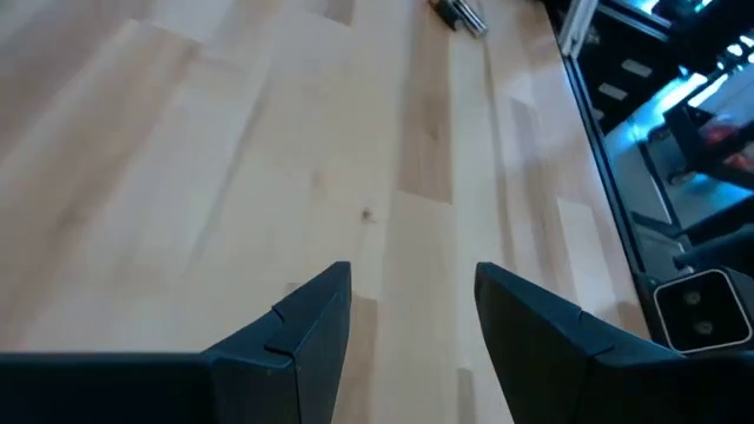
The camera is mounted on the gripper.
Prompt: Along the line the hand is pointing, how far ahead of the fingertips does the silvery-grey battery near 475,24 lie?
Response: 31.2 centimeters

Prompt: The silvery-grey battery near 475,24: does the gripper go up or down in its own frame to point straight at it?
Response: Up

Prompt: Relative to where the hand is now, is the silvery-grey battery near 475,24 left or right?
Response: Right

